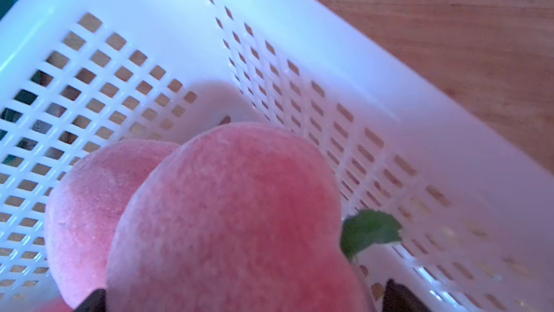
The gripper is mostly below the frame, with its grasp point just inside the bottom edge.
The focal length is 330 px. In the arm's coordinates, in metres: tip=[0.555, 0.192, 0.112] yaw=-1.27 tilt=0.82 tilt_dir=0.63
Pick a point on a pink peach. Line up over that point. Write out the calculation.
Pink peach: at (236, 236)
Spot straight below the gripper: (250, 305)
Gap right in the image ≈ 0.008 m, after correcting for the viewing angle (in raw pixels, the point is left of the landing spot)
Gap up in the image ≈ 0.019 m
Image right, in the arm's axes = (cos(yaw), sin(yaw)) = (cos(-1.27), sin(-1.27)) = (0.296, -0.955)
Image up, in the arm's axes = (-sin(yaw), cos(yaw)) = (0.955, 0.296)
Move = gap right × image right + gap up × image up = 0.008 × (0.296, -0.955) + 0.019 × (0.955, 0.296) = (0.021, -0.002) m
Goal = tip + move = (0.555, 0.192) + (0.021, -0.002) = (0.576, 0.190) m
Distance to move = √(0.021² + (-0.002)²) = 0.021 m
Lined up before the move (within 0.02 m)? 0.021 ≥ 0.02, so no
